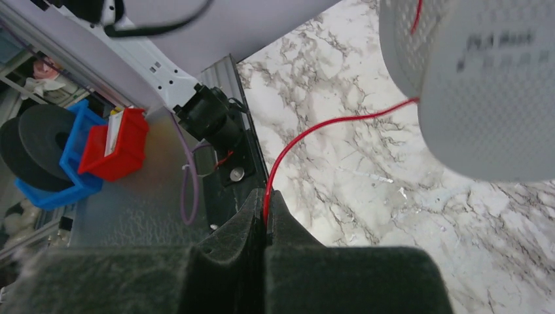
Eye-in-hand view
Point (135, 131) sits 68.8 cm from the camera.
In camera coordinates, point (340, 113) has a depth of 49.6 cm.
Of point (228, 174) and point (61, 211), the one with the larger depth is point (61, 211).
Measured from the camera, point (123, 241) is 57.4 cm away.
